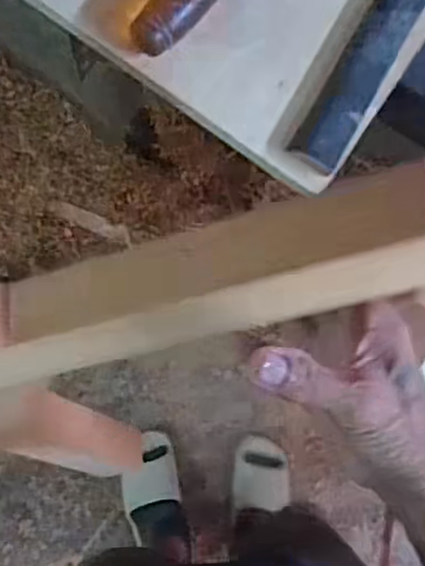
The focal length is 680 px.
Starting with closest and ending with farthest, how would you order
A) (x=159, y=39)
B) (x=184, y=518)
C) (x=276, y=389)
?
(x=276, y=389)
(x=159, y=39)
(x=184, y=518)

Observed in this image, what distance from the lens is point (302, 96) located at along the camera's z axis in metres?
0.524

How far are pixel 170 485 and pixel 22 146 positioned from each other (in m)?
0.688

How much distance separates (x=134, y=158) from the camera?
128.3 centimetres

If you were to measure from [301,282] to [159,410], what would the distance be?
0.998 meters

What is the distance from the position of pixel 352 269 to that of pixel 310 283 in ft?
0.068

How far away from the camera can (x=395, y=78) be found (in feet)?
1.753

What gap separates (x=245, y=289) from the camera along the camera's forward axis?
0.340 metres

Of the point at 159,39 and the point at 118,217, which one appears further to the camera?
the point at 118,217

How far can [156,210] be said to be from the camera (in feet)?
4.220

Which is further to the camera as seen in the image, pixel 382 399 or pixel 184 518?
pixel 184 518

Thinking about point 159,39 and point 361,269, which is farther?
point 159,39

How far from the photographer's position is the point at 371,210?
12.34 inches

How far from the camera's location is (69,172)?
130.6 centimetres

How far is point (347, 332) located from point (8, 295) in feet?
0.627

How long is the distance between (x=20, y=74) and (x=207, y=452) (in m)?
0.772

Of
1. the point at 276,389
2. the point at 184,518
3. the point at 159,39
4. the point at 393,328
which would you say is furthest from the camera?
the point at 184,518

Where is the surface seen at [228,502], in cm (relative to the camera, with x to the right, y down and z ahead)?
(3.1, 42.6, 126.6)

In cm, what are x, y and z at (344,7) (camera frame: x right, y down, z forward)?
(9.8, -20.1, 53.8)

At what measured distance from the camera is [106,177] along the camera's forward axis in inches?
51.07

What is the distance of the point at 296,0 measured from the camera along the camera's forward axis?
0.535 m

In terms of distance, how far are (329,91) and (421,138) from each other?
3.39 inches

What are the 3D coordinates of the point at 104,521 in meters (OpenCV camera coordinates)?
(-0.201, 0.442, 1.203)
